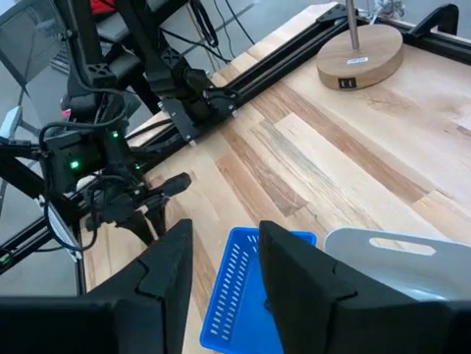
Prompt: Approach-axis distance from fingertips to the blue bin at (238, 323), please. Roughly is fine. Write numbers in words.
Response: twenty-three centimetres

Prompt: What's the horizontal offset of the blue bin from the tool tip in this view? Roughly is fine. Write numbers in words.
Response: right by four centimetres

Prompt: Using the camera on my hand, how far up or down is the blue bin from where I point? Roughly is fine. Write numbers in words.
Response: down by twenty-six centimetres

